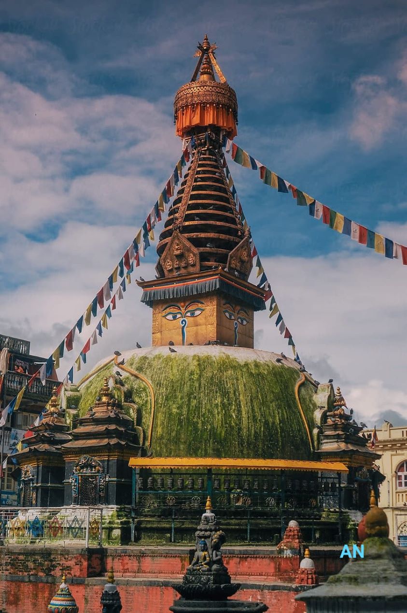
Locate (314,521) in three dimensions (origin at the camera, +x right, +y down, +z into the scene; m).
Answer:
(3.72, 7.20, 26.41)

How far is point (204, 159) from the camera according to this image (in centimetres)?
3600

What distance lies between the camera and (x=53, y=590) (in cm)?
2309

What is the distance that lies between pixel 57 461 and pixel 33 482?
46.8 inches

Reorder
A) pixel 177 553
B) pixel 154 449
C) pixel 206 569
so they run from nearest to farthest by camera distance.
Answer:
pixel 206 569, pixel 177 553, pixel 154 449

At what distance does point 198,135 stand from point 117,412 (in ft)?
49.2

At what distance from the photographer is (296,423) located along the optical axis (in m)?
28.5

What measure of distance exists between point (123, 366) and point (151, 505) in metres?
5.94

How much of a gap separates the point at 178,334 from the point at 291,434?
22.3 ft

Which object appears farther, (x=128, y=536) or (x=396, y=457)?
(x=396, y=457)

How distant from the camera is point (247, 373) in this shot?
94.2ft

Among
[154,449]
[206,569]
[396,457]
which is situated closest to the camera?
[206,569]

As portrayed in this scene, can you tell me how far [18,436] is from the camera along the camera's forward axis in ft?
167

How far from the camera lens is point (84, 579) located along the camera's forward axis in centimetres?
2273

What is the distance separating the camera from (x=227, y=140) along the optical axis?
36.2 metres

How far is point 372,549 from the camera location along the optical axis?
567cm

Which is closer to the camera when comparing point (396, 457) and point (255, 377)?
point (255, 377)

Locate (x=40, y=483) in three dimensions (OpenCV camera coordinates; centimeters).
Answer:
(-589, 642, 2853)

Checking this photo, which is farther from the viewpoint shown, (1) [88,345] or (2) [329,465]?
(1) [88,345]

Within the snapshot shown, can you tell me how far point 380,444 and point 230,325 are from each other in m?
22.5

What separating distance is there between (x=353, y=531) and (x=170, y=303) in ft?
38.4

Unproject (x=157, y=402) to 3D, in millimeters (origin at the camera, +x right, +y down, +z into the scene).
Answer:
(-1652, 3425, 28078)

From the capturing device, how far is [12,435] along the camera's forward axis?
5059cm
